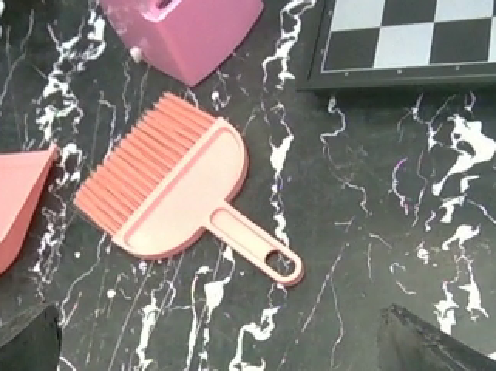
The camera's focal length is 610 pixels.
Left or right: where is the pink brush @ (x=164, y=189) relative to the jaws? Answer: left
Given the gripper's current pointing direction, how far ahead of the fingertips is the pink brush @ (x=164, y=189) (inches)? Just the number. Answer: 9.2
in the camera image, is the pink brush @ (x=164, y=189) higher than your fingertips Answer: yes
